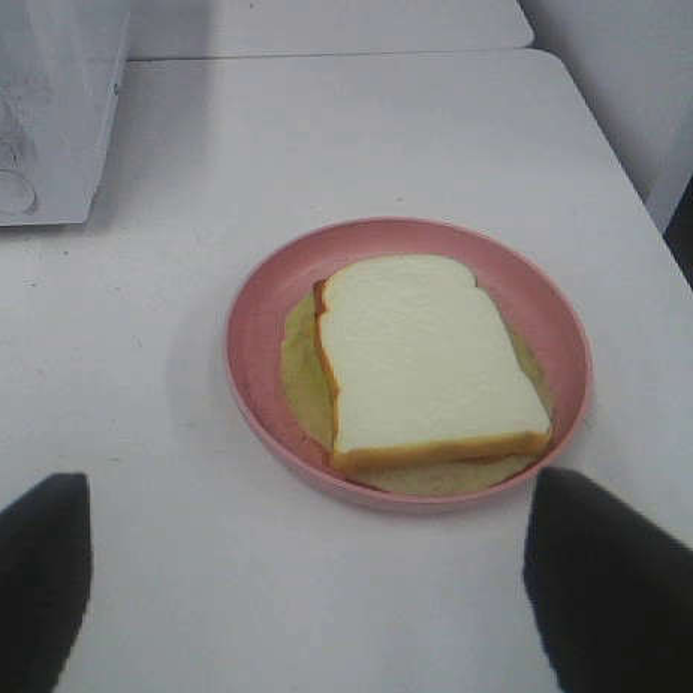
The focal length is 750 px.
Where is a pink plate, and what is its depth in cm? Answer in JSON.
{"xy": [530, 303], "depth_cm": 46.0}
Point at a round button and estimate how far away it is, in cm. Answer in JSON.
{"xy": [5, 190], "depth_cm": 48.8}
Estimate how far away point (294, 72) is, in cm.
67.3
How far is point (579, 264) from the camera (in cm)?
50.5
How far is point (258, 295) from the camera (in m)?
0.457
